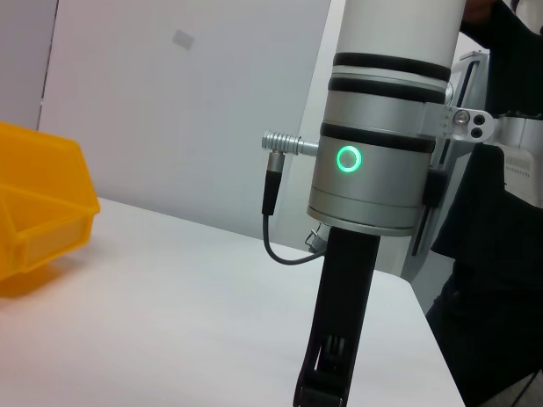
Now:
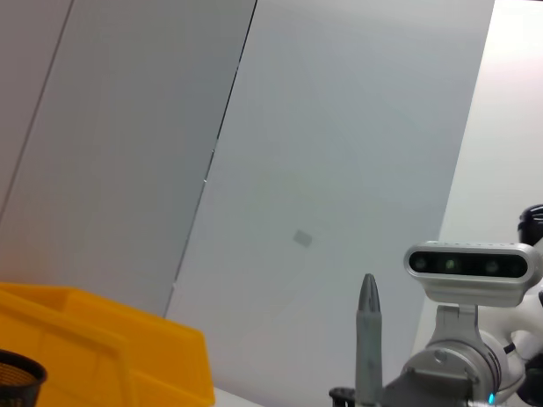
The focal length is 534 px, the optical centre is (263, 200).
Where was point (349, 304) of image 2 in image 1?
[234, 109]
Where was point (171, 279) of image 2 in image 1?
[38, 89]
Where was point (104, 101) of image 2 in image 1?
out of view
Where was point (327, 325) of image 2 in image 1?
[213, 131]
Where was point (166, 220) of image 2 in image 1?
[21, 19]
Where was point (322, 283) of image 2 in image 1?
[207, 88]
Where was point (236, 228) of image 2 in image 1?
[107, 30]
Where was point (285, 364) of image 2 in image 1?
[173, 171]
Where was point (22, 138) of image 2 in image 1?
out of view
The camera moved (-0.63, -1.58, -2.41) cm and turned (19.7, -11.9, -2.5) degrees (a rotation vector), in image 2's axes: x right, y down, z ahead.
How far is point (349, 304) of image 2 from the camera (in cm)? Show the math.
In image 1: (234, 109)
Lens distortion: small
Corrected for the turn = (234, 109) rotated by (-19.7, 11.9, 2.5) degrees = (347, 296)
Parallax in y = 296 - 304 = -8 px, too small to triangulate
Depth by eye ≈ 83.1 cm
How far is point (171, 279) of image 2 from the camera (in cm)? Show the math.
In image 1: (38, 89)
Lens distortion: small
Corrected for the turn = (38, 89) rotated by (-19.7, 11.9, 2.5) degrees = (163, 270)
Parallax in y = 270 - 279 = -9 px, too small to triangulate
Depth by eye ≈ 90.3 cm
